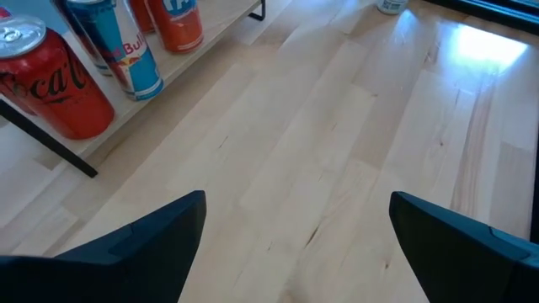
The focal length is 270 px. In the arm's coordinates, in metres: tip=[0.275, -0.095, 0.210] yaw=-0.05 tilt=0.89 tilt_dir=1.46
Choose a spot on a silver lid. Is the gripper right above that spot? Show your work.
Silver lid: pixel (23, 29)
Going straight down, the gripper lands at: (266, 274)
Offset right in the picture ≈ -0.225 m
Offset up in the picture ≈ 0.175 m
Picture right, in the arm's axes = (cos(yaw), sin(yaw)) = (cos(-0.05), sin(-0.05)) = (0.999, -0.050)
Picture up, in the arm's axes = (-sin(yaw), cos(yaw)) = (0.050, 0.999)
Move = offset right · picture right + offset up · picture up = -0.225 · (0.999, -0.050) + 0.175 · (0.050, 0.999) = (-0.216, 0.186) m
Goal = tip + move = (0.275, -0.095) + (-0.216, 0.186) = (0.059, 0.091) m
Length of the move = √((-0.216)² + 0.186²) = 0.285 m
Lined up (within 0.02 m)? 0.285 ≥ 0.02, so no
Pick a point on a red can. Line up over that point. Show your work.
Red can: pixel (45, 77)
Going straight down, the gripper lands at: (266, 274)
Offset right in the picture ≈ -0.207 m
Offset up in the picture ≈ 0.143 m
Picture right, in the arm's axes = (cos(yaw), sin(yaw)) = (cos(-0.05), sin(-0.05)) = (0.999, -0.050)
Picture up, in the arm's axes = (-sin(yaw), cos(yaw)) = (0.050, 0.999)
Move = offset right · picture right + offset up · picture up = -0.207 · (0.999, -0.050) + 0.143 · (0.050, 0.999) = (-0.200, 0.153) m
Goal = tip + move = (0.275, -0.095) + (-0.200, 0.153) = (0.075, 0.058) m
Length of the move = √((-0.200)² + 0.153²) = 0.252 m
Lined up before moving (within 0.02 m)? 0.252 ≥ 0.02, so no
